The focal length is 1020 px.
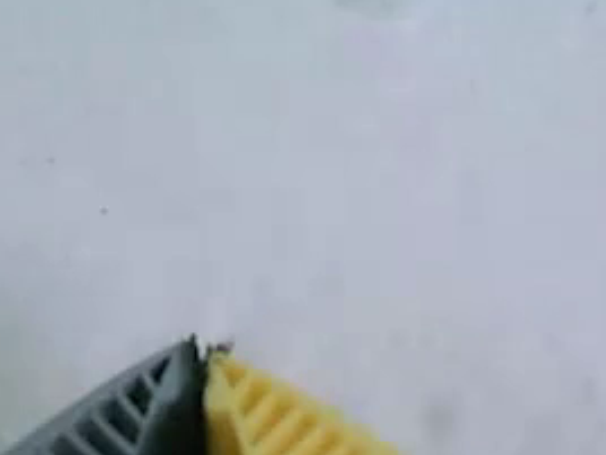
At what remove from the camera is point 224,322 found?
233 mm

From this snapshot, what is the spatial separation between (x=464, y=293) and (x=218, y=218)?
0.06 m

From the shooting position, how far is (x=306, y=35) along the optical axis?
29.4 cm

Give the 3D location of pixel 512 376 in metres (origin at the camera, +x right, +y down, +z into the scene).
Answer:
(0.047, 0.033, 0.233)

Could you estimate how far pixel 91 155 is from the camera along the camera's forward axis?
0.26m

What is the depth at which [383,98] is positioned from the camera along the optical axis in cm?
28.1

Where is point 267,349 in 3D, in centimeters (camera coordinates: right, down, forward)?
(-0.8, 2.7, 23.0)

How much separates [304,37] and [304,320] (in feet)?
0.31

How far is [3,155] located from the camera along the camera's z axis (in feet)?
0.84

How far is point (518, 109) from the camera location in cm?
28.4

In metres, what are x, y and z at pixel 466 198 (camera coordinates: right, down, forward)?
(0.042, -0.008, 0.263)

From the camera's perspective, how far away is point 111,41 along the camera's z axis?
28.4 centimetres

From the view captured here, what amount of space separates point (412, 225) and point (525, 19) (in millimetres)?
91

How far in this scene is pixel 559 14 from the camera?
311 mm

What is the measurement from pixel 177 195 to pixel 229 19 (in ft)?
0.22

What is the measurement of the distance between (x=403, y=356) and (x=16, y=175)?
0.10m

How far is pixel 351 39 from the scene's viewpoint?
0.29 m
